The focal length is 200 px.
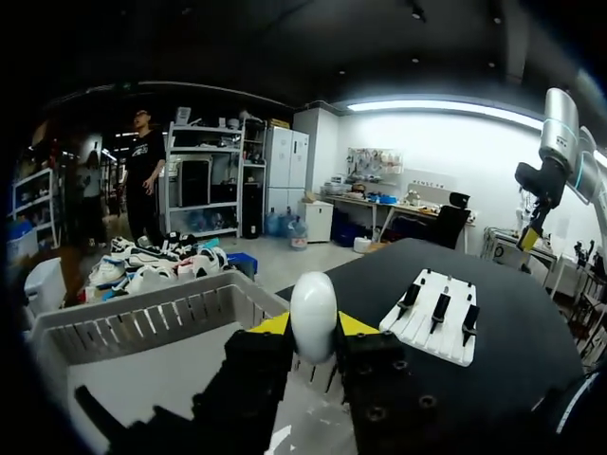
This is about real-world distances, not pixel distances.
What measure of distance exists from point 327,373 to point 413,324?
18.1 centimetres

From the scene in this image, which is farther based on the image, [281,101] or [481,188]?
[281,101]

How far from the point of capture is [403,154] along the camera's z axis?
9.826ft

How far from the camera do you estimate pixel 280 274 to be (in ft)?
6.752

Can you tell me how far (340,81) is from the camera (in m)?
2.962

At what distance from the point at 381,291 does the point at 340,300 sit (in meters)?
0.096

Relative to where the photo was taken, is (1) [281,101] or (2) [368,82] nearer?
(2) [368,82]

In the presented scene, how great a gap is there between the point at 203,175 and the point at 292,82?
2.544m

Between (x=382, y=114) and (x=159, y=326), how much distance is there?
160.98 inches

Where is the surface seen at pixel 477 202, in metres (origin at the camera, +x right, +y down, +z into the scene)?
(2.374, -0.542, 2.235)

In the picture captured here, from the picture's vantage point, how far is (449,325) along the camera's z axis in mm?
255

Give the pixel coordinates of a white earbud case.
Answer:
[313, 305]

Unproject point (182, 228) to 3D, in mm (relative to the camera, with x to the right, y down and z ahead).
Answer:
(-2019, -149, 2504)

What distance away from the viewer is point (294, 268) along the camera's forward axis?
2219 millimetres

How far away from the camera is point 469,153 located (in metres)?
2.194

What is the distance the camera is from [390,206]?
2.815m

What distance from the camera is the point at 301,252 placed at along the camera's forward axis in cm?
270.3

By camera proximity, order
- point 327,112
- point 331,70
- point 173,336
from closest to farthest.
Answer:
point 173,336 < point 331,70 < point 327,112
